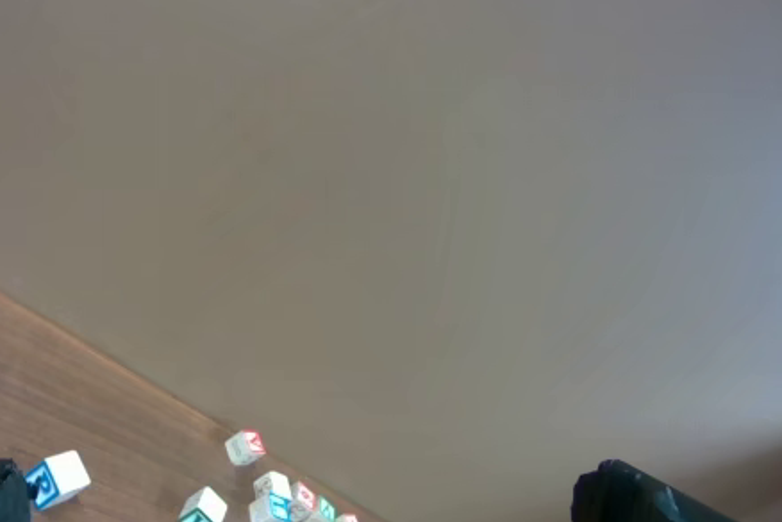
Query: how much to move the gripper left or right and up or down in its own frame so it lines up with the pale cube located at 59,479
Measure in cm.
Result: Left 18.9 cm / down 24.6 cm.
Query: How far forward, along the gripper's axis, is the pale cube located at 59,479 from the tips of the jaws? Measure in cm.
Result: 24.9 cm.
